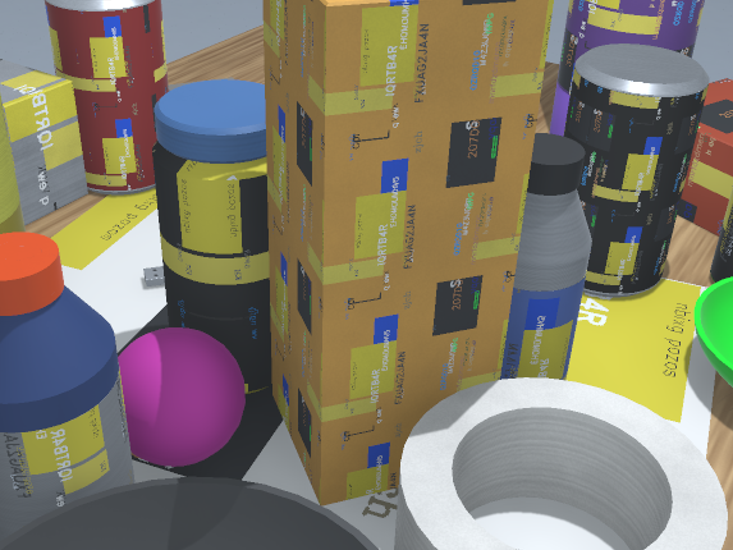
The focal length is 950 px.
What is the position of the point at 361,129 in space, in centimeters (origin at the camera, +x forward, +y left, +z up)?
(29.5, 0.2, 4.5)

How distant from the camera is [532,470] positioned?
1.242 ft

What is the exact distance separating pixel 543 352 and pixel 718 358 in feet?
0.29

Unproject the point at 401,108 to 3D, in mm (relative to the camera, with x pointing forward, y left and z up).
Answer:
(296, -11, 52)

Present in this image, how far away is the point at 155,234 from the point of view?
555 mm

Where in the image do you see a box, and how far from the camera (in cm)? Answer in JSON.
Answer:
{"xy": [393, 202], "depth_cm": 31.3}

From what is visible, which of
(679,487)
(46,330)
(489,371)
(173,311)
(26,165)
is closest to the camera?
(46,330)

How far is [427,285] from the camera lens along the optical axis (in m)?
0.34

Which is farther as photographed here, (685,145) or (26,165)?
(26,165)

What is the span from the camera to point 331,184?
301mm

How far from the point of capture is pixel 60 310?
307 mm

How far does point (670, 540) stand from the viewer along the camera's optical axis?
12.07 inches

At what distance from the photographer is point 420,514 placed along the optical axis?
1.025 feet

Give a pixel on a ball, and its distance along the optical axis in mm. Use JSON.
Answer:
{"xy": [179, 395], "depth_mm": 362}

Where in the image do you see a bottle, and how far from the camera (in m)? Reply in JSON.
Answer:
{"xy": [35, 388], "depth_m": 0.299}

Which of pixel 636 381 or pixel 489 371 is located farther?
pixel 636 381

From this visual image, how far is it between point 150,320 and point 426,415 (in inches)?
7.34

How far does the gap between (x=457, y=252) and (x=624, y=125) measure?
0.17 metres

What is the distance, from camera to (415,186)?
313mm

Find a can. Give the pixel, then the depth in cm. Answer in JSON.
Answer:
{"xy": [632, 156], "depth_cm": 46.7}

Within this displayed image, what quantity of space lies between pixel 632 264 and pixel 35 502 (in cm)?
32.1
